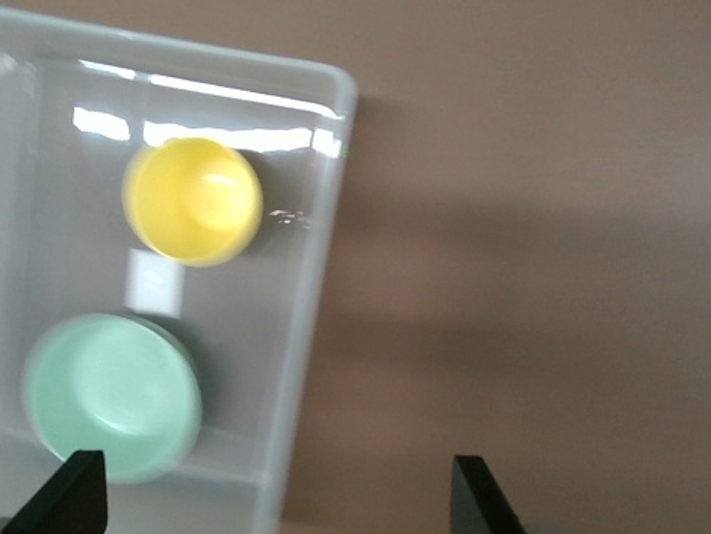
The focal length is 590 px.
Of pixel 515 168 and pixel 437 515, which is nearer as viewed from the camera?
pixel 515 168

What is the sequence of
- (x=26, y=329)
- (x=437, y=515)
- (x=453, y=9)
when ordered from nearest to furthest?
(x=453, y=9)
(x=26, y=329)
(x=437, y=515)

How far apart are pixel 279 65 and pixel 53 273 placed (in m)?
0.246

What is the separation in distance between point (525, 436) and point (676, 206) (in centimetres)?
20.2

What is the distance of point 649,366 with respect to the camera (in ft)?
1.486

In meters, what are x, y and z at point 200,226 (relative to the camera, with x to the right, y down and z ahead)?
(-0.111, -0.029, 0.414)

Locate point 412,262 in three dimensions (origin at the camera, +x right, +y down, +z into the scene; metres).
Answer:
(0.041, -0.003, 0.436)

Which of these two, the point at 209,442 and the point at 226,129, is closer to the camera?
the point at 226,129

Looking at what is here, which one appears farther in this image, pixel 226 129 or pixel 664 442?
pixel 664 442

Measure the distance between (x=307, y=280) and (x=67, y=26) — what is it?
0.197 m

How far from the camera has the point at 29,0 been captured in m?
0.401

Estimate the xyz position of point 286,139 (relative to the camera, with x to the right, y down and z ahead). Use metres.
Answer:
(-0.050, -0.092, 0.421)

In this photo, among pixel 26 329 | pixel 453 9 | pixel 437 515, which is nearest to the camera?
pixel 453 9

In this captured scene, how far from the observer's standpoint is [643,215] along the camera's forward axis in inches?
17.14

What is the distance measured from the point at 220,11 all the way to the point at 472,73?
0.183 m

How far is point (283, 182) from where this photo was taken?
0.426 meters

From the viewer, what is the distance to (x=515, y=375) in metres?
0.451

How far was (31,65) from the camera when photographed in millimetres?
403

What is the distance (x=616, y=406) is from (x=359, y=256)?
227mm

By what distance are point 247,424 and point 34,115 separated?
281 mm

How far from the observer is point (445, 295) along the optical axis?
441 millimetres

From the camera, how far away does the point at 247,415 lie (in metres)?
0.452

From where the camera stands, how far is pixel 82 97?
16.21 inches
